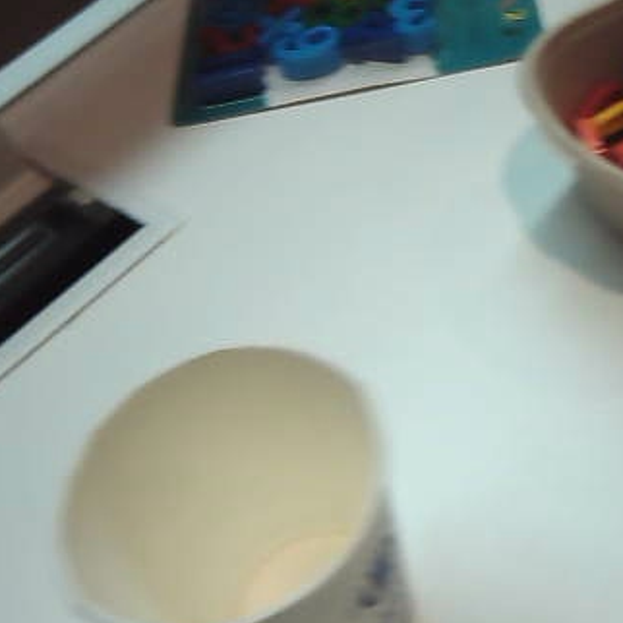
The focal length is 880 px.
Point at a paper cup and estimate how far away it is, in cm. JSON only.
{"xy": [227, 533], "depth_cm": 23.9}
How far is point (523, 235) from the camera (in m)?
0.331
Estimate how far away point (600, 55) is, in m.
0.329
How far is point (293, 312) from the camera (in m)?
0.331
